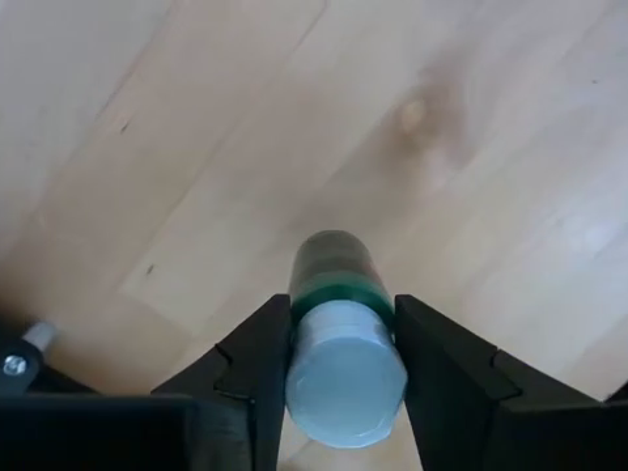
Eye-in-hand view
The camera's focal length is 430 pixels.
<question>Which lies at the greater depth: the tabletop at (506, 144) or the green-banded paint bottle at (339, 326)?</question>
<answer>The tabletop.</answer>
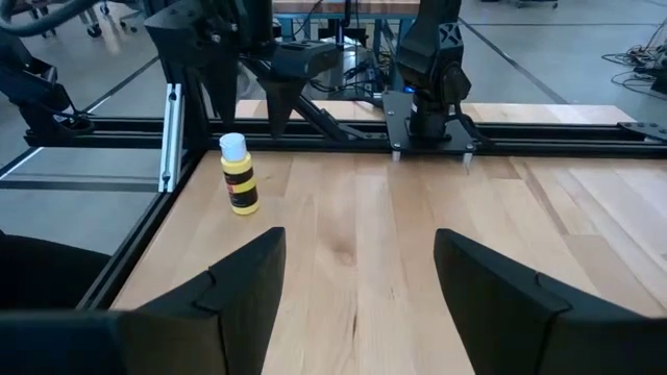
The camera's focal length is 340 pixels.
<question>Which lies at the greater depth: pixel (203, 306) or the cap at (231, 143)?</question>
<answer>The cap at (231, 143).</answer>
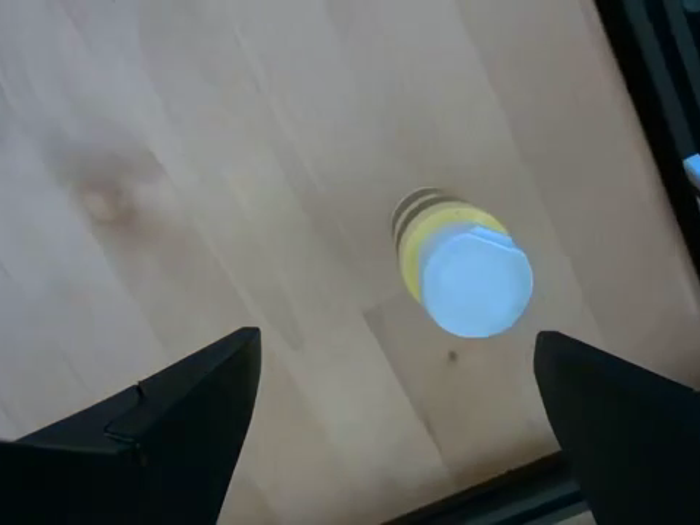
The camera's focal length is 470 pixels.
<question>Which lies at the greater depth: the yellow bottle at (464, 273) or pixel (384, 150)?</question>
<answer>Pixel (384, 150).</answer>
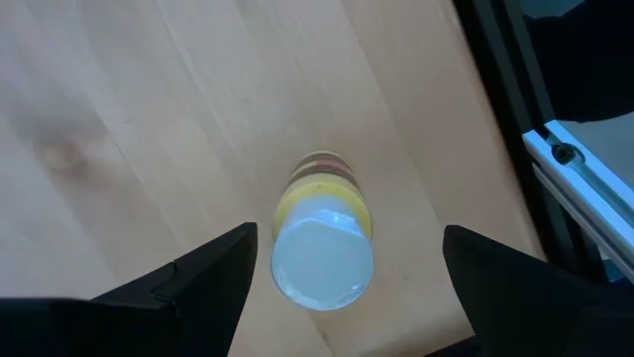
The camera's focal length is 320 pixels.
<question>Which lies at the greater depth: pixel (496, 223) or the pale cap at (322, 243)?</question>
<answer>Pixel (496, 223).</answer>
